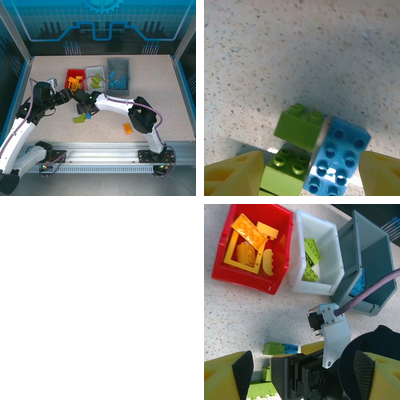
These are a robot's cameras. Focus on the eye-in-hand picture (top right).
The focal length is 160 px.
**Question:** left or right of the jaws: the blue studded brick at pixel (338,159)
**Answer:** Right!

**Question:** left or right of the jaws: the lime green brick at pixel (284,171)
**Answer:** Left!

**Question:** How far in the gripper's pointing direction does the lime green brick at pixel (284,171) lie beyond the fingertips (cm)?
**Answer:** It's 1.6 centimetres.

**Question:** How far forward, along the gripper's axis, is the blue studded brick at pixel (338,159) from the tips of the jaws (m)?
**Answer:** 0.022 metres along the approach axis.

